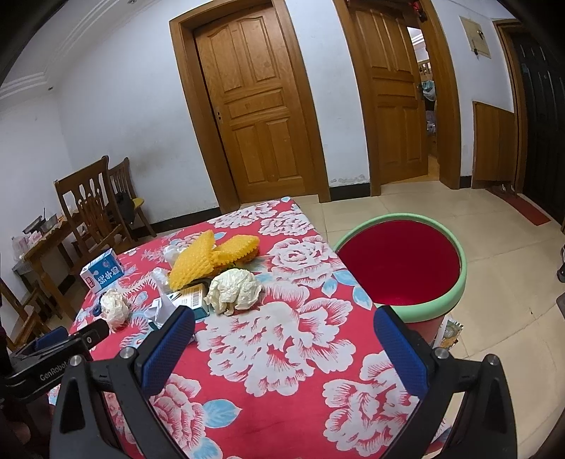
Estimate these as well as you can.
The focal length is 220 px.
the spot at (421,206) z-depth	142.6 cm
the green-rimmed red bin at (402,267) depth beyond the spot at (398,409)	31.5 cm
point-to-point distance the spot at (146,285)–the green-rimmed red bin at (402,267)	53.8 cm
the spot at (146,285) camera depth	35.2 cm
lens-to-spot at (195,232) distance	49.5 cm
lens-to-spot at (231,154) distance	189.8 cm
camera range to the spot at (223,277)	25.5 cm
